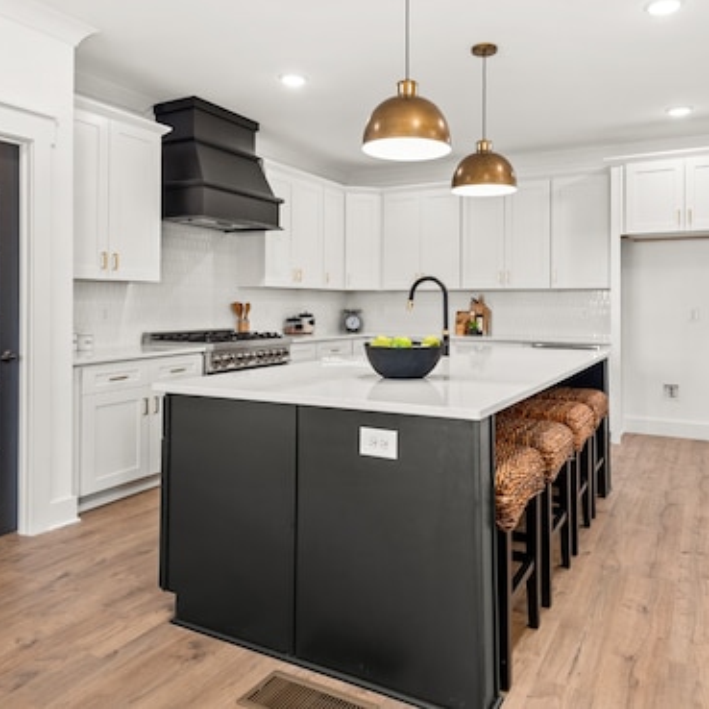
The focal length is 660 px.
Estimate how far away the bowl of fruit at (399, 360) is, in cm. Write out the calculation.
Edge pixels: (365, 353), (443, 355)
Real span ≈ 30.1 cm
Span in pixels = √((443 − 365)² + (355 − 353)²) = 78 px
Distance = focal length × real span ÷ span in pixels = 660 × 30.1 ÷ 78 = 254.7 cm
